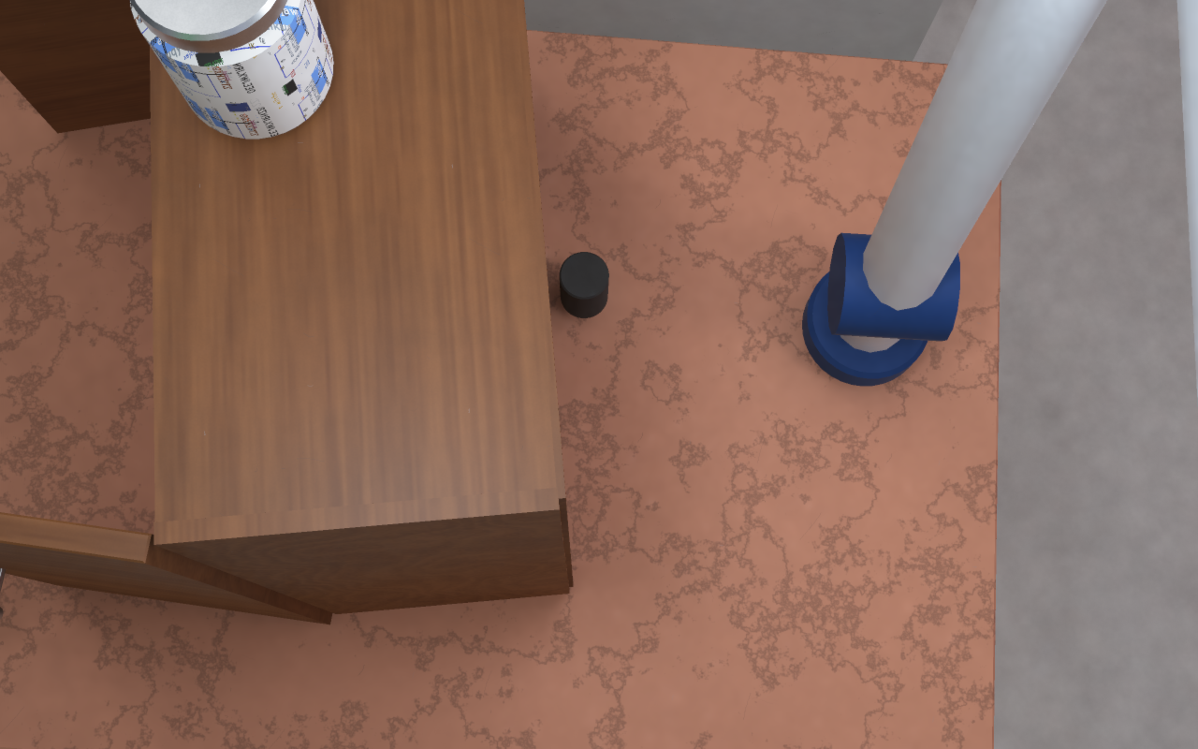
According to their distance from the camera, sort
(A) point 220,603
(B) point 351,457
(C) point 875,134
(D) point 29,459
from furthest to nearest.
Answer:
(C) point 875,134, (D) point 29,459, (A) point 220,603, (B) point 351,457

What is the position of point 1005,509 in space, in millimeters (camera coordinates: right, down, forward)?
(602, 200, 2011)

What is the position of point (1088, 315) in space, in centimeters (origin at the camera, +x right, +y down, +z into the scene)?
(75.1, -9.1, 208.4)

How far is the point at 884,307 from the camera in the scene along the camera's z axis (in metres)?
1.01

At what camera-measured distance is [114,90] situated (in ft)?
3.74

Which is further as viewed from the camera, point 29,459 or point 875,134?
point 875,134

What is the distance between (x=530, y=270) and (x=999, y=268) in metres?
0.64

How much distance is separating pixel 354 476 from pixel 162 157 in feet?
0.63

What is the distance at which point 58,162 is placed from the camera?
119.1cm

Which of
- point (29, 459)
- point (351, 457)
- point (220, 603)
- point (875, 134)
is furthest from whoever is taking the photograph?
point (875, 134)

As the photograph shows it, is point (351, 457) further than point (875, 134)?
No

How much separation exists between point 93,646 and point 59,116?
45.0 cm

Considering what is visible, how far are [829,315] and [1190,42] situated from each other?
56.7 centimetres

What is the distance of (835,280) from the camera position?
1.06 meters

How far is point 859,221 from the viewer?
1.19 metres

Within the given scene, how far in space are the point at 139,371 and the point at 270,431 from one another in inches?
21.70

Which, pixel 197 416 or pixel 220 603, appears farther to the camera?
pixel 220 603

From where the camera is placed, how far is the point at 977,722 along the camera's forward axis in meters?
1.08

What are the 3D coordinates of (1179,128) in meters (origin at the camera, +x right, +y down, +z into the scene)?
(0.924, -0.391, 2.160)

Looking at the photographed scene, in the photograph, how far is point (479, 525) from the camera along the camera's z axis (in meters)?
0.67

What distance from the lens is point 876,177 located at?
119.6 centimetres

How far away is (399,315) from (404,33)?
151 millimetres

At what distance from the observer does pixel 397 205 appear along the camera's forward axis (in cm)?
67.5
